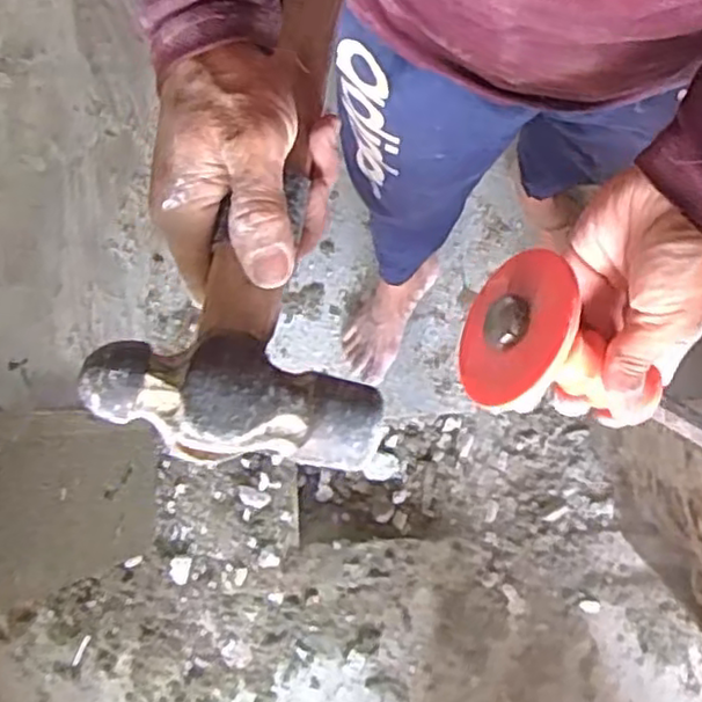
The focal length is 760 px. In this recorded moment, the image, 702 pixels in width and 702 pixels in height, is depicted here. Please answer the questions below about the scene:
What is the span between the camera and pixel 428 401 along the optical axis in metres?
1.228

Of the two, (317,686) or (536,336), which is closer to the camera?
(536,336)

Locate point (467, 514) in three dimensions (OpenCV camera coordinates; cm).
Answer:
(17.8, 22.3, 117.7)

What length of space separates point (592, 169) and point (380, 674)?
78.2cm

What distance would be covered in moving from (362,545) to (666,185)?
3.118 feet

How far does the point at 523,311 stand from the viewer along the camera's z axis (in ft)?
1.135

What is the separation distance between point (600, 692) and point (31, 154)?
1.042m

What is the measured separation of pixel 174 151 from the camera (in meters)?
0.312

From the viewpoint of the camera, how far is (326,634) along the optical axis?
1.214 m

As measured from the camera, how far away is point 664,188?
32.8 centimetres

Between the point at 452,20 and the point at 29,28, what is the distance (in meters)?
0.774

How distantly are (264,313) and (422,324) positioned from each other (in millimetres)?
942

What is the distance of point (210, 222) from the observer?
325 millimetres

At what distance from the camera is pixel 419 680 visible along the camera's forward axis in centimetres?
118.7

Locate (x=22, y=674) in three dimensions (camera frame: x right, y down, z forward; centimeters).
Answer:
(-45.0, 43.0, 127.0)

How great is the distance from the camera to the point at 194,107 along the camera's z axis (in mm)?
309

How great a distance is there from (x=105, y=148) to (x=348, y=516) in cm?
66.0

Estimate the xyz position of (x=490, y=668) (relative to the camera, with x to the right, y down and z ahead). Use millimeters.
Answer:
(205, 422, 1168)

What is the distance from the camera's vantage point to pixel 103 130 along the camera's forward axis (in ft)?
3.743
